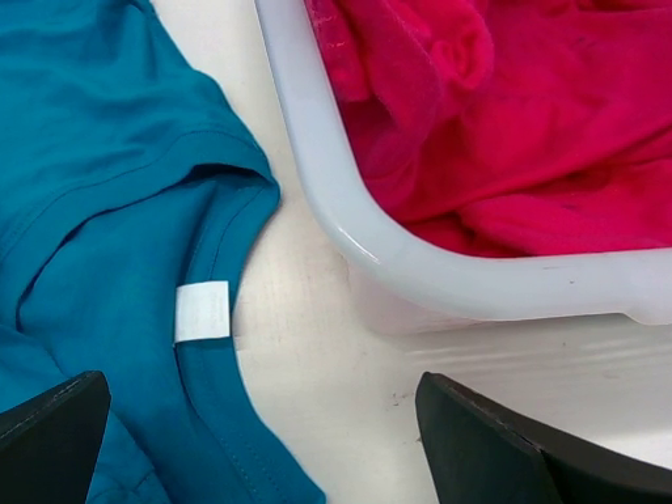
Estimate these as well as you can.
- Straight-line check: does the cloth at column 516, row 127 lie within 10 inches of the fingertips? (yes/no)
- yes
- The white label is fixed in place; which horizontal direction should the cloth at column 516, row 127 be shifted to reach it?
- left
- To reach the white label, which way would the white plastic basket at column 411, row 284 need to slide across the image, right or left?
- left
